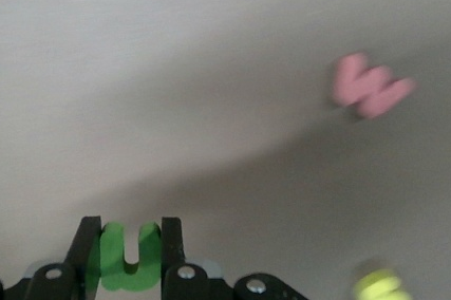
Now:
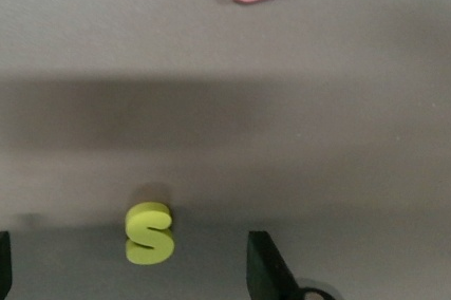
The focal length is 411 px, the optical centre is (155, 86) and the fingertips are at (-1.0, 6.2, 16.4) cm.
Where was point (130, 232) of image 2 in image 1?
[372, 297]
